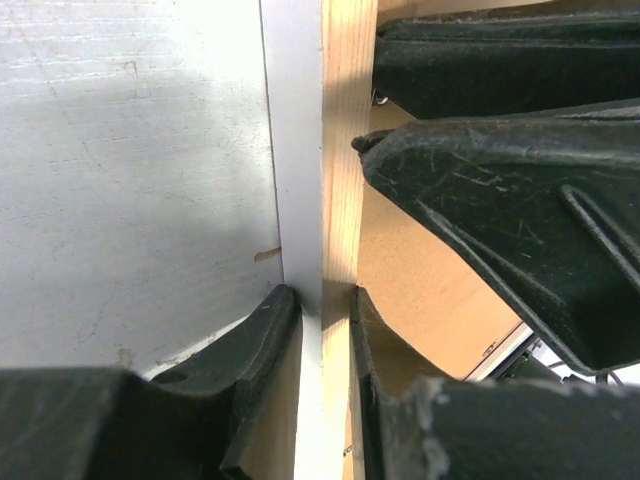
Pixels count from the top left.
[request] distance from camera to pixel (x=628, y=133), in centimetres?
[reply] Approximately 7.0 cm.
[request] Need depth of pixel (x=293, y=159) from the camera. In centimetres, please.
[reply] Approximately 10.9 cm.
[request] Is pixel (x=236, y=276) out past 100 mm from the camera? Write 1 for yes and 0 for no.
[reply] 1
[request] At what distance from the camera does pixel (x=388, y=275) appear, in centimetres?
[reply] Approximately 18.1 cm.
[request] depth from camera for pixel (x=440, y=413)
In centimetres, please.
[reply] Approximately 3.1 cm.
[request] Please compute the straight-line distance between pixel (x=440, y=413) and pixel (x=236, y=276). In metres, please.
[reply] Approximately 0.107 m.
